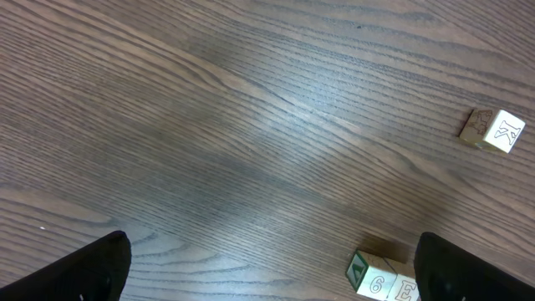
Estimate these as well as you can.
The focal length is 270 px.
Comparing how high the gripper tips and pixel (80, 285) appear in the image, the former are higher.
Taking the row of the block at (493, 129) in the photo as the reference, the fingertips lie below it.
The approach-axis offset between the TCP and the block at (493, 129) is 0.151 m.
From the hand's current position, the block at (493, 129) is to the right.
